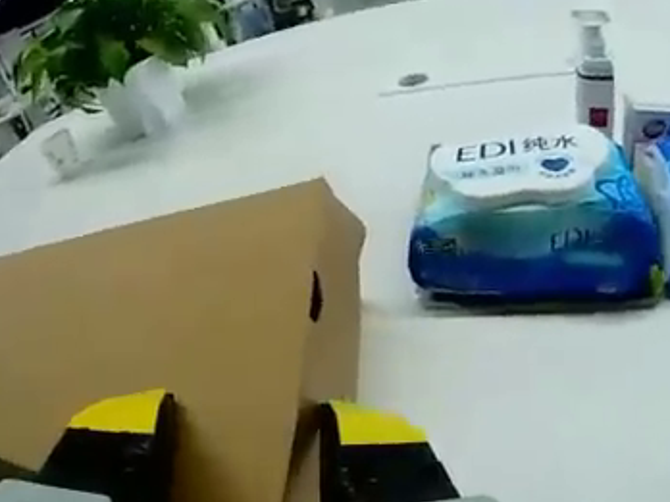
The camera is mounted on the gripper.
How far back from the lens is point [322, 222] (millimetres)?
161 mm
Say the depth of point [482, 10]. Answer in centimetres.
67.2 cm
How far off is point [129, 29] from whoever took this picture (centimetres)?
50.6 cm
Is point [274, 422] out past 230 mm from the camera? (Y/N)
N
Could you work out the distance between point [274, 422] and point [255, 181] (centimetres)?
32.4 cm
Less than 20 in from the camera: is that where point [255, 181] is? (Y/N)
Y
